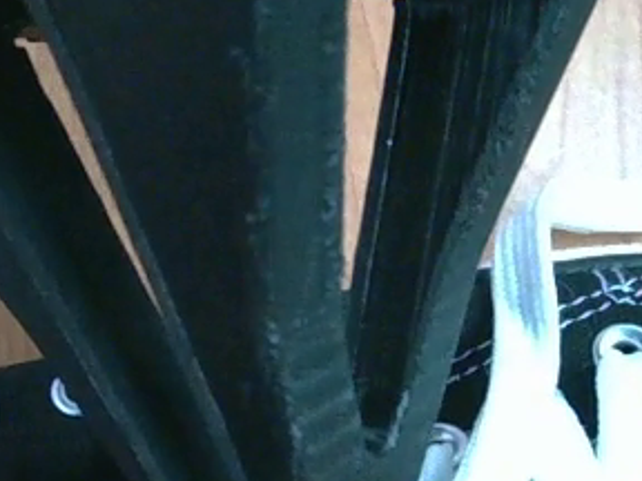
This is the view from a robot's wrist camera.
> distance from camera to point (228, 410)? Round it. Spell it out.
Seven centimetres.
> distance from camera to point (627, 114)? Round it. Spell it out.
Nineteen centimetres.
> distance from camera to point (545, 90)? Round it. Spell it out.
Nine centimetres.
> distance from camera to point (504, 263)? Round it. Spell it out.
Fourteen centimetres.
